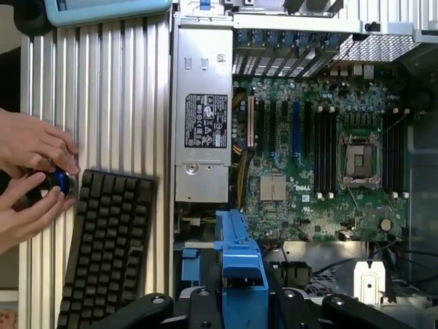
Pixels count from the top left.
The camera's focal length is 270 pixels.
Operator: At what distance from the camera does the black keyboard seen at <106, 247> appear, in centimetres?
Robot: 45.2 cm
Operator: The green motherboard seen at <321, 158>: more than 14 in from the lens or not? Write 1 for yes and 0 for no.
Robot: 1
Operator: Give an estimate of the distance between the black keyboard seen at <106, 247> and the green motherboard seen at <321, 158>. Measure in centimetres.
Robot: 40.2 cm
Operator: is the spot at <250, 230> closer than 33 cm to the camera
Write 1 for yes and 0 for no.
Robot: 0
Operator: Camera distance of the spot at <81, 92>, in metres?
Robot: 0.484 m
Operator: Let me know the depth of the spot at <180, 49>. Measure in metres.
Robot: 0.321 m
